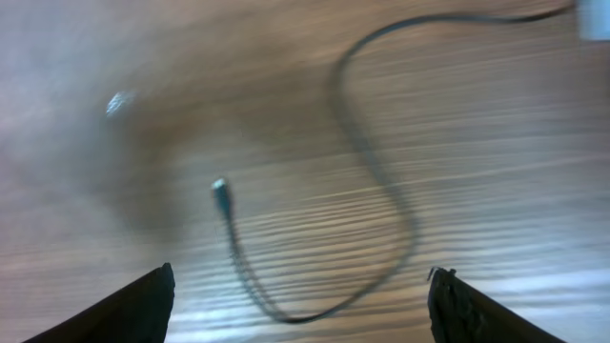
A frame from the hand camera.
Give me the range from the camera to point 81,191. I need it in centimetres.
31.4 cm
Along the viewing direction, how far away is point 13,209 in centimetres?
32.4 cm
Where along the depth axis is point 171,221, counting from the camera in centimetres?
31.0 cm
Point 143,283 is how far from the camera in centimetres?
7.8 cm
Point 407,93 — depth in centimetres?
27.1 cm
